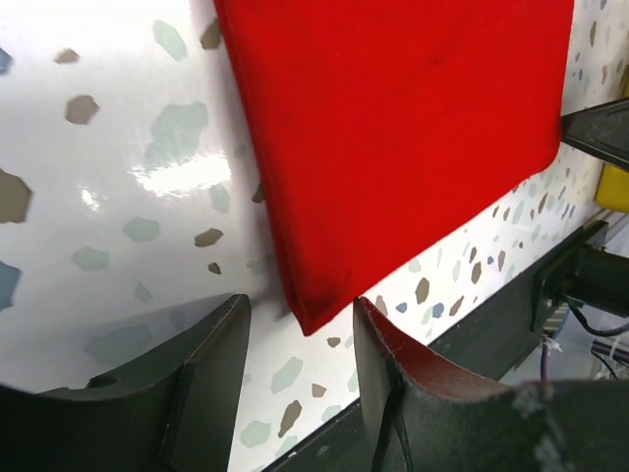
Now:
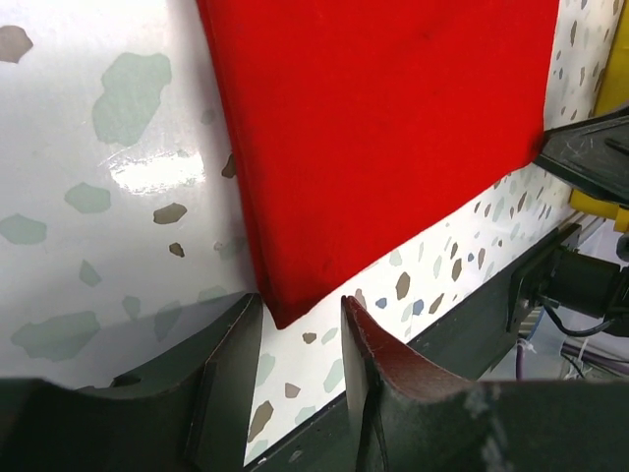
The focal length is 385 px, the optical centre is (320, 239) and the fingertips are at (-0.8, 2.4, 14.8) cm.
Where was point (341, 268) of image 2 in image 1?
[363, 277]
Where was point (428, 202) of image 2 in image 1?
[444, 212]
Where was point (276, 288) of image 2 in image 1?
[301, 297]
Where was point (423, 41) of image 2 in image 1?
[434, 65]
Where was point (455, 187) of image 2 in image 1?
[472, 195]
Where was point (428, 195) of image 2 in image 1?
[444, 206]
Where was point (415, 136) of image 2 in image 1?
[430, 153]
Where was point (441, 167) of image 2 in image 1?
[457, 179]
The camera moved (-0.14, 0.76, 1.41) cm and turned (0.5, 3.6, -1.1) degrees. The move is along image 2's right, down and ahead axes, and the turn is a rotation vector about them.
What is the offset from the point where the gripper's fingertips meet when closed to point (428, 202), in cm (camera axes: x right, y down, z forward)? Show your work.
Same point in image 1: (444, 212)
Lens distortion: small
With the camera's turn undone = (444, 212) rotated by (-0.5, -3.6, 1.1) degrees = (418, 218)
Shift in y = 218 - 202 = 16 px
Pixels from centre = 218 - 239 = -21 px
Depth = (focal length * move down - pixels from centre * move ahead) / shift = (385 * 0.76 - (-21) * 1.41) / 16 = (292.6 - (-29.61)) / 16 = 322.21 / 16 = 20.1 cm
Right of the camera = (x - centre x) * depth / focal length = (428 - 320) * 20.1 / 385 = 5.6 cm
Down from the camera = (y - centre y) * depth / focal length = (202 - 239) * 20.1 / 385 = -1.9 cm
Offset = (right, down, depth) - fingertips = (5.6, -1.9, 20.1) - (-0.8, 2.4, 14.8) = (6.4, -4.3, 5.3) cm
Between the fingers? no
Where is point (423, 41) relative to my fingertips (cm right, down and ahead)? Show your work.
Same point in image 1: (434, 65)
Lens distortion: small
With the camera's turn undone = (434, 65) rotated by (-0.5, -3.6, 1.1) degrees = (411, 74)
Shift in y = 74 - 41 = 33 px
Pixels from centre = 74 - 239 = -165 px
Depth = (focal length * move down - pixels from centre * move ahead) / shift = (385 * 0.76 - (-165) * 1.41) / 33 = (292.6 - (-232.65)) / 33 = 525.25 / 33 = 15.9 cm
Right of the camera = (x - centre x) * depth / focal length = (423 - 320) * 15.9 / 385 = 4.3 cm
Down from the camera = (y - centre y) * depth / focal length = (41 - 239) * 15.9 / 385 = -8.2 cm
Offset = (right, down, depth) - fingertips = (4.3, -8.2, 15.9) - (-0.8, 2.4, 14.8) = (5.1, -10.6, 1.1) cm
Between the fingers? no
